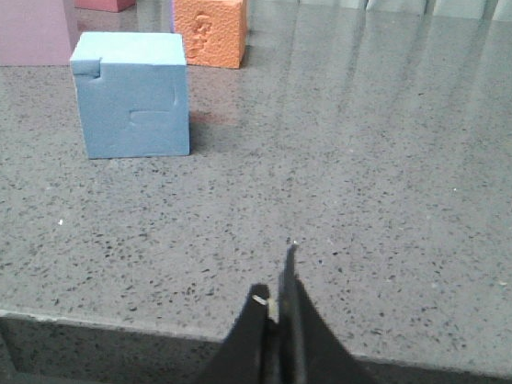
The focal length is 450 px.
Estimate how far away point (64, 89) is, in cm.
36.0
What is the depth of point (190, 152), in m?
0.29
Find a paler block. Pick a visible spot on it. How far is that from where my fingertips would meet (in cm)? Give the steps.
Where the fingertips would meet: at (280, 317), depth ≈ 11.7 cm
Paler block: at (130, 74), depth ≈ 25.3 cm
Ahead = object depth − fingertip depth = 25.3 − 11.7 = 13.6 cm
Right of the fingertips ≈ -8.0 cm
Down from the fingertips ≈ -9.8 cm
Total distance = √(ahead² + right² + down²) = √(13.6² + (-8.0)² + (-9.8)²) = 18.6 cm
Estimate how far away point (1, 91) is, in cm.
34.9
